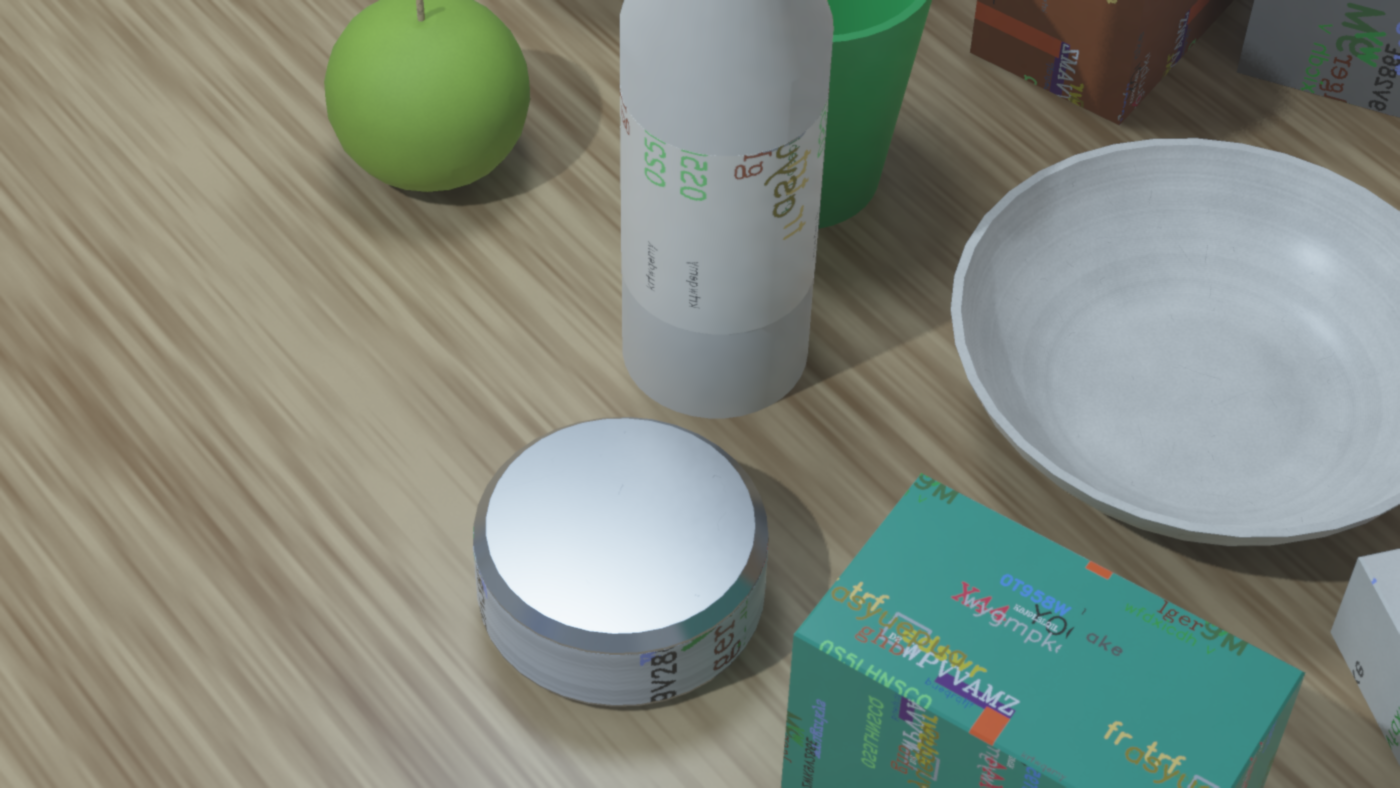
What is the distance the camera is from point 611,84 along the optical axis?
877mm

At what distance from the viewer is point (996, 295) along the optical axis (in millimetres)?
785

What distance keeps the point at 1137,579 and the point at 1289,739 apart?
0.067 meters

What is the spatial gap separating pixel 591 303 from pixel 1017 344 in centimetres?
13.9

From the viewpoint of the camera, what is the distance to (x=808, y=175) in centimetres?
71.4

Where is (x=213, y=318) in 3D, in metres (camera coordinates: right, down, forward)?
(-0.158, -0.024, 0.802)

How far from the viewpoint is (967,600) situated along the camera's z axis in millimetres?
640

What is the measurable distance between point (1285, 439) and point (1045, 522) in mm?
83

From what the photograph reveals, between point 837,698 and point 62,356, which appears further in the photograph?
point 62,356

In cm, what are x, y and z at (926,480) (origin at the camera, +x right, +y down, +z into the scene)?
(6.1, 2.3, 66.6)

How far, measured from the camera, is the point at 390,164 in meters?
0.808

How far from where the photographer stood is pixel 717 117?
0.679 m

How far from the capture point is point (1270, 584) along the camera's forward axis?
0.741 metres

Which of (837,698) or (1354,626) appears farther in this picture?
(1354,626)

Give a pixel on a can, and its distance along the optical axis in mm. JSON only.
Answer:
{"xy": [620, 560], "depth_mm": 699}

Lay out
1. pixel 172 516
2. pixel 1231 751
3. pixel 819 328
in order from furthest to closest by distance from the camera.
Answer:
pixel 819 328 → pixel 172 516 → pixel 1231 751

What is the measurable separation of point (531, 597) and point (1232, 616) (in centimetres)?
21.0

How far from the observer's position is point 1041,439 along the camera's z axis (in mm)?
759
